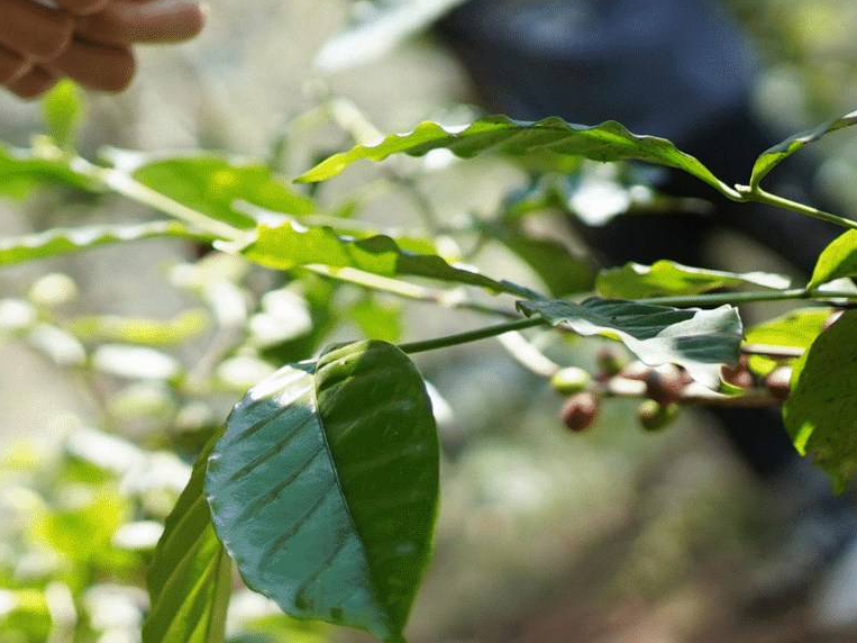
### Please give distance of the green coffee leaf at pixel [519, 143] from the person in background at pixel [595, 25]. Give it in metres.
approx. 2.47 m

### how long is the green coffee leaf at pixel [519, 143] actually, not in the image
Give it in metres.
approx. 0.16 m

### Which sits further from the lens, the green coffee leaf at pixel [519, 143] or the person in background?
the person in background

